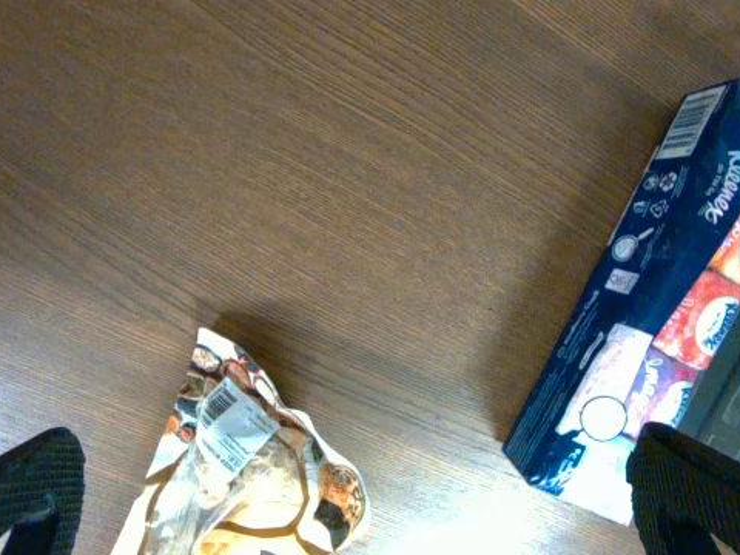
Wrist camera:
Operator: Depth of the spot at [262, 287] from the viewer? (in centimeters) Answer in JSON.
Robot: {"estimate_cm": 30.9}
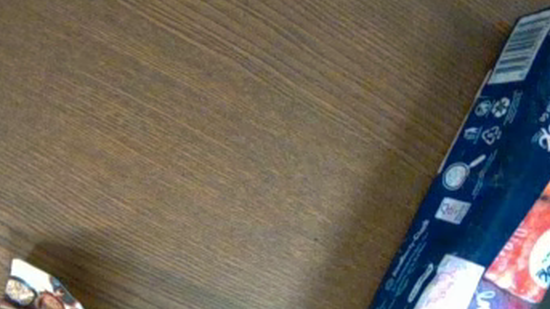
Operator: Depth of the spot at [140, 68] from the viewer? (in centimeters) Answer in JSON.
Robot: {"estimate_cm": 30.1}
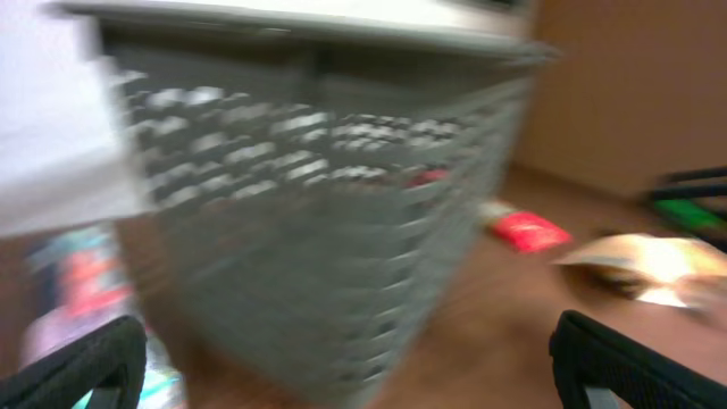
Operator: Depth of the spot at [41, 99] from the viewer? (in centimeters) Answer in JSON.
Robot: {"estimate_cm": 45.3}
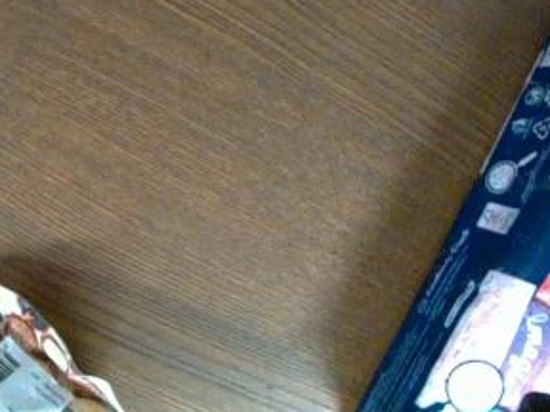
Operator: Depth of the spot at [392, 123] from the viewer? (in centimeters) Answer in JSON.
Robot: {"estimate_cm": 33.8}
